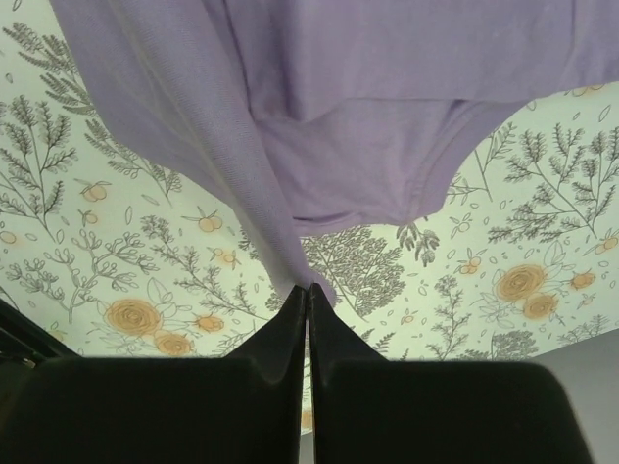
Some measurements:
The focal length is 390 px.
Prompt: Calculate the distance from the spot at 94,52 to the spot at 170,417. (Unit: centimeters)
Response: 19.5 centimeters

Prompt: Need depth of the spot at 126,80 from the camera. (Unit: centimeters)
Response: 17.9 centimeters

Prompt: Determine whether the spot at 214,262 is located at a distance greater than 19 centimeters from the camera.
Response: yes

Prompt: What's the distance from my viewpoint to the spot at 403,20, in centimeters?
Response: 18.2 centimeters

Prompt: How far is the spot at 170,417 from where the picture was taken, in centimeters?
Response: 3.0 centimeters

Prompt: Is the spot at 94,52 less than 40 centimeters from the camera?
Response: yes

